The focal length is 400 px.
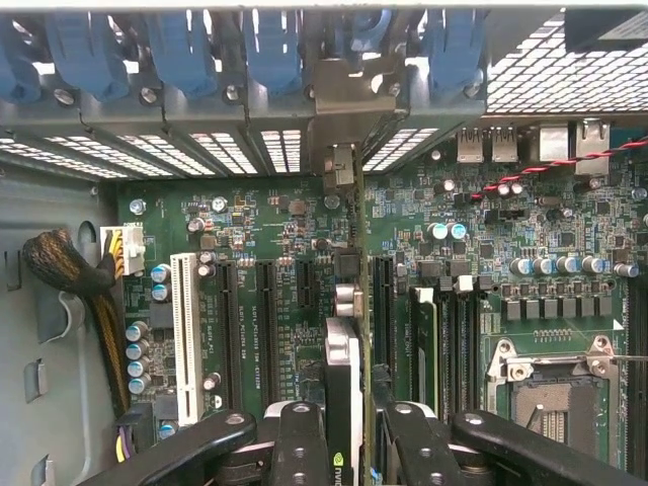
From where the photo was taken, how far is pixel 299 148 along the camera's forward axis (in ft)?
0.46

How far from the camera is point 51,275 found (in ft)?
0.45

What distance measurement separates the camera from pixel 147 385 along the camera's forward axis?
20.6cm

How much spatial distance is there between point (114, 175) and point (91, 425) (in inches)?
4.64

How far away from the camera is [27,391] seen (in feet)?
0.48

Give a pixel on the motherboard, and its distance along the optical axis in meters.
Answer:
(264, 232), 0.209 meters

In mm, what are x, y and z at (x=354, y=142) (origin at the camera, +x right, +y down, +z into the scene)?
(10, -34, 128)

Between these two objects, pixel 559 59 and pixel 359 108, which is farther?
pixel 559 59

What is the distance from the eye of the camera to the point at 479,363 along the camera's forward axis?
21.6 centimetres

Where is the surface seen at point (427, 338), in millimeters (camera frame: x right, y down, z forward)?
(51, 44, 192)

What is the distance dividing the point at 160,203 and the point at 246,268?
0.06 meters

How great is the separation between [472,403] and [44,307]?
210mm

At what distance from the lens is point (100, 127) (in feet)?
0.34

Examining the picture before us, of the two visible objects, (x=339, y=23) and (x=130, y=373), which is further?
(x=130, y=373)

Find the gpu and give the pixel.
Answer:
(342,334)

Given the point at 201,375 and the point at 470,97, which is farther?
the point at 201,375

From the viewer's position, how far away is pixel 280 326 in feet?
0.69

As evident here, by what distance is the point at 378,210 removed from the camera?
212mm
